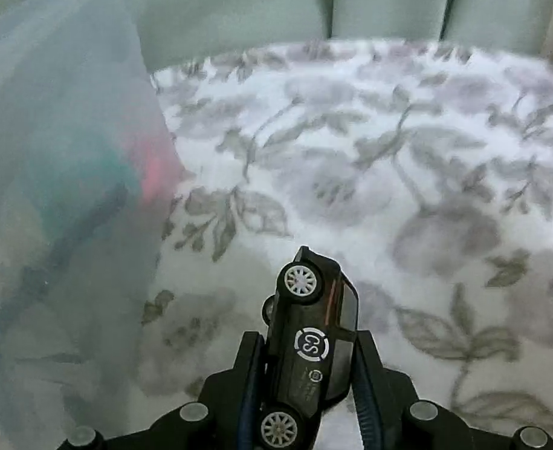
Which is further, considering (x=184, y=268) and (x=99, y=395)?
(x=184, y=268)

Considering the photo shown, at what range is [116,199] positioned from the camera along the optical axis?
17.3cm

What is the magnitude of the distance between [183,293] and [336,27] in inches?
10.77

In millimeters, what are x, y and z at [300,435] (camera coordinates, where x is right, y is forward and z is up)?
(5, 85, -55)

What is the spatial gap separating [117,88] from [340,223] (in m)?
0.145

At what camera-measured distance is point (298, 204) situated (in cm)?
23.2

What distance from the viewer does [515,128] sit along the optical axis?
9.59 inches

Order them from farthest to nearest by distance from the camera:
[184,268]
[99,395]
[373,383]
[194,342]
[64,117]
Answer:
[184,268]
[194,342]
[99,395]
[64,117]
[373,383]

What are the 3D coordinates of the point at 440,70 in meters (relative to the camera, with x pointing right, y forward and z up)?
(0.151, 0.303, 0.148)

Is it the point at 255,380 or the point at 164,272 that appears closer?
the point at 255,380

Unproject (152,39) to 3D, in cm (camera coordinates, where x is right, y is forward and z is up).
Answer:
(-13.1, 33.7, 19.4)

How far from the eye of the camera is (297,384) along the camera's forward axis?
0.092m

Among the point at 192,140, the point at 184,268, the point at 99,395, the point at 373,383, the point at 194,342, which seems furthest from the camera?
the point at 192,140

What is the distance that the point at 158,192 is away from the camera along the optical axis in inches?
8.90

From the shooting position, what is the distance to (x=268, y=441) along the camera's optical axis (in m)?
0.085

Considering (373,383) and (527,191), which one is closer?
(373,383)

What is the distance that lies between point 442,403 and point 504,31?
0.355 meters

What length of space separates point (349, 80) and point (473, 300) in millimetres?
220

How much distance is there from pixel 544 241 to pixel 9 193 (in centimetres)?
26.5

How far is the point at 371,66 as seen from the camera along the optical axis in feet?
1.043

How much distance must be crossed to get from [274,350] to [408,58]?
0.320 meters

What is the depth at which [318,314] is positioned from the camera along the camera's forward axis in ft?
0.343

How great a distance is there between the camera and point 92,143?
145 mm
